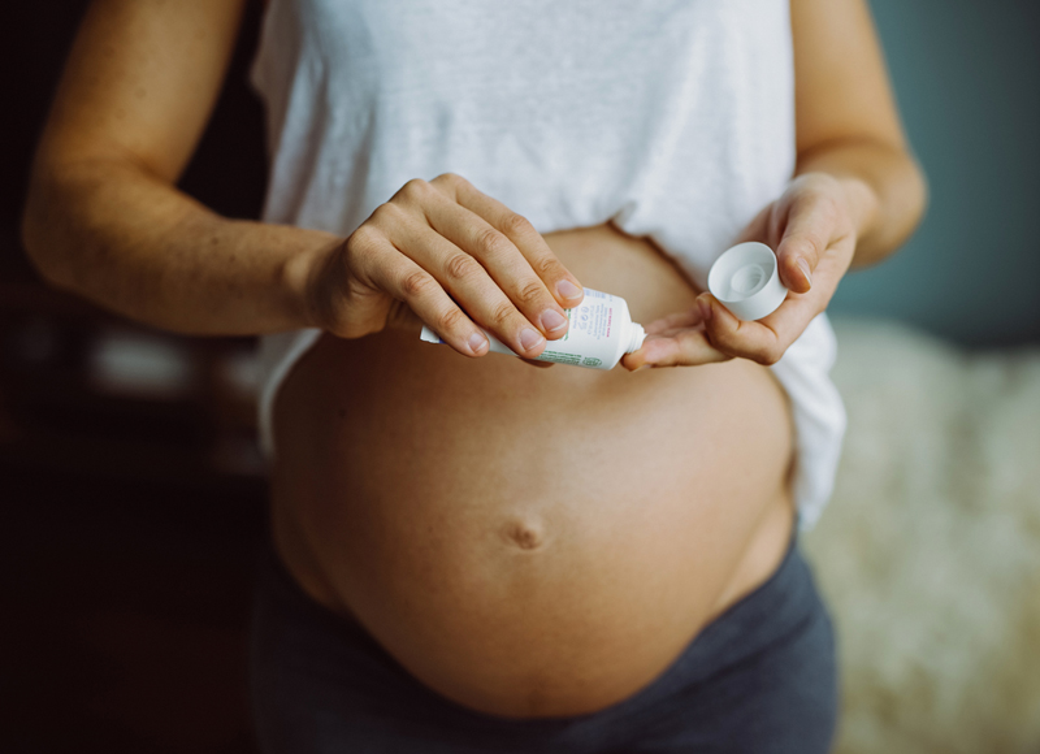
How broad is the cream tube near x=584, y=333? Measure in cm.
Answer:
The width across the cream tube near x=584, y=333 works out to 4 cm.
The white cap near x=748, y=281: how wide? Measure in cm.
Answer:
The white cap near x=748, y=281 is roughly 4 cm across.
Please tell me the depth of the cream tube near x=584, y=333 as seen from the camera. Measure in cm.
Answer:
From the viewpoint of this photo, the cream tube near x=584, y=333 is 48 cm away.
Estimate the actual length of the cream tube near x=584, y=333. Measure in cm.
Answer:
Physically, the cream tube near x=584, y=333 is about 11 cm in length.
